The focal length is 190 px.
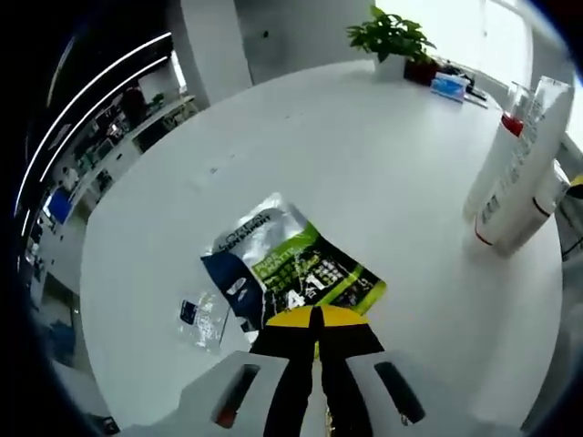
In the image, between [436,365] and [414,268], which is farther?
[414,268]

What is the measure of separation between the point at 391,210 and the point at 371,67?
3.762 feet

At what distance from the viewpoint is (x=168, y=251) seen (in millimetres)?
203

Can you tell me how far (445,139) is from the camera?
10.81 inches

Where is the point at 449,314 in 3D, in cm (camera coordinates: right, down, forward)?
(12.1, 7.8, 12.1)

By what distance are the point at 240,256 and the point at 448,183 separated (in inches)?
10.74

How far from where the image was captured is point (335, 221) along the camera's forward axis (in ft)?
0.64

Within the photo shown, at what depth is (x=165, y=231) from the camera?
0.23m

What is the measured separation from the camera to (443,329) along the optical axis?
4.56 inches

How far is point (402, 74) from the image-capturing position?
59.0 cm

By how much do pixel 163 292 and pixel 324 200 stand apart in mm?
223

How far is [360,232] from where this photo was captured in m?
0.18

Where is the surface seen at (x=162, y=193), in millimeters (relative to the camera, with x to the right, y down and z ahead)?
(-285, -60, 289)

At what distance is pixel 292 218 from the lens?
20.5 cm

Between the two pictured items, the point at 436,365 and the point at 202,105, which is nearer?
the point at 436,365

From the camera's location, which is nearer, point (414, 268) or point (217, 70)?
point (414, 268)

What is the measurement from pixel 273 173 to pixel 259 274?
147mm

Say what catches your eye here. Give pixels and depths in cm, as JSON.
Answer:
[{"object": "foil sachet", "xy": [290, 269], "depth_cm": 16.9}, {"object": "counter", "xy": [364, 155], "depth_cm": 25.8}]
